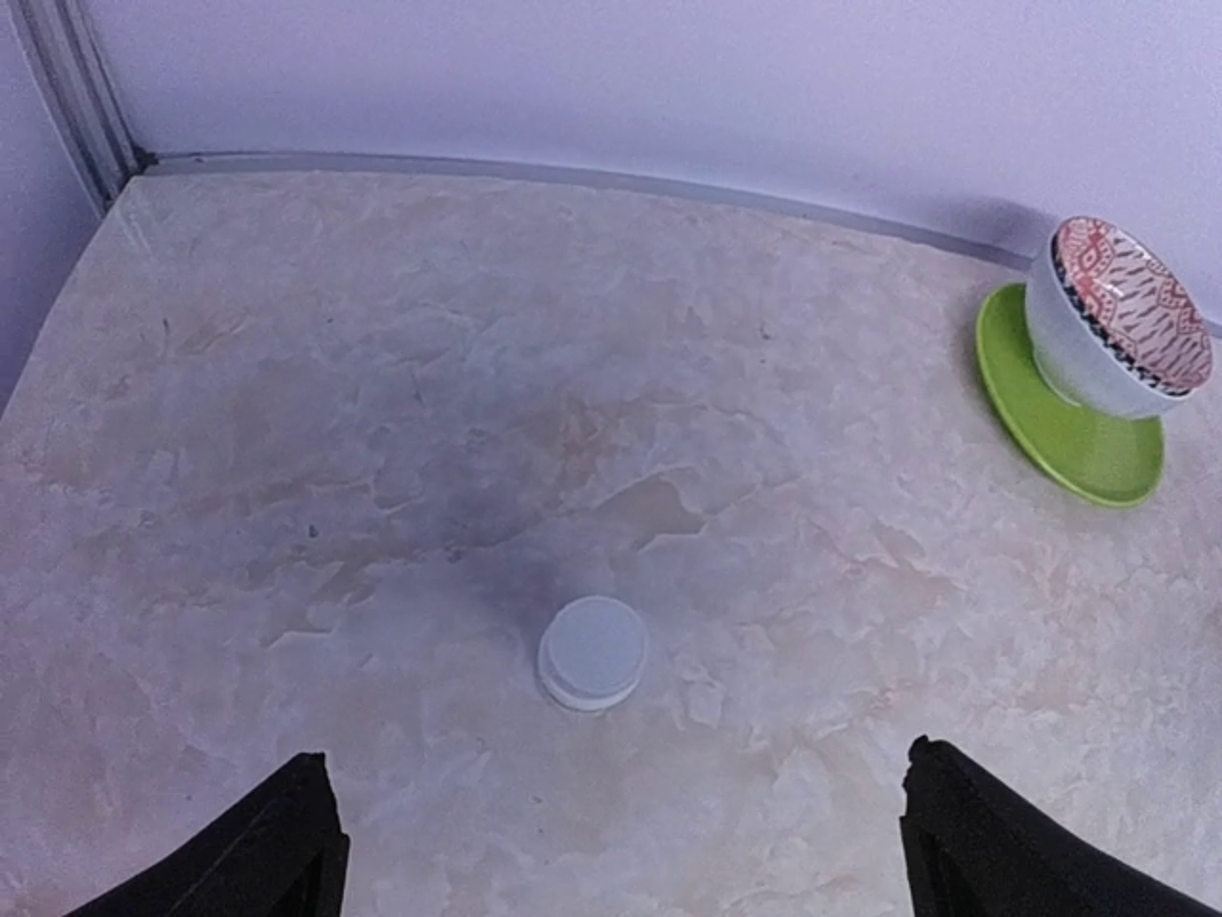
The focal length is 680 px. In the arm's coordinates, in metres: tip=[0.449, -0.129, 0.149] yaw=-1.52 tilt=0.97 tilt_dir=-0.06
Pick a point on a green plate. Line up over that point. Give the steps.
Green plate: at (1104, 457)
Where the gripper would land: (562, 797)
Offset right in the image: about 0.305 m
Offset up in the image: about 0.146 m
Image right, in the arm's axes = (cos(yaw), sin(yaw)) = (cos(-1.52), sin(-1.52)) = (0.051, -0.999)
Image up, in the arm's axes = (-sin(yaw), cos(yaw)) = (0.999, 0.051)
Move = offset right * image right + offset up * image up = 0.305 * (0.051, -0.999) + 0.146 * (0.999, 0.051) = (0.161, -0.297) m
Target = tip + move = (0.449, -0.129) + (0.161, -0.297) = (0.610, -0.426) m
Distance to move = sqrt(0.161^2 + (-0.297)^2) = 0.338 m
Already lined up (within 0.02 m)? 0.338 >= 0.02, so no
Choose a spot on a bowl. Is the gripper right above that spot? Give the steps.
Bowl: at (1148, 348)
Where the gripper would land: (562, 797)
Offset right in the image: about 0.338 m
Offset up in the image: about 0.199 m
Image right, in the arm's axes = (cos(yaw), sin(yaw)) = (cos(-1.52), sin(-1.52)) = (0.051, -0.999)
Image up, in the arm's axes = (-sin(yaw), cos(yaw)) = (0.999, 0.051)
Move = offset right * image right + offset up * image up = 0.338 * (0.051, -0.999) + 0.199 * (0.999, 0.051) = (0.216, -0.328) m
Target = tip + move = (0.449, -0.129) + (0.216, -0.328) = (0.665, -0.457) m
Distance to move = sqrt(0.216^2 + (-0.328)^2) = 0.393 m
Lined up (within 0.02 m)? 0.393 >= 0.02, so no
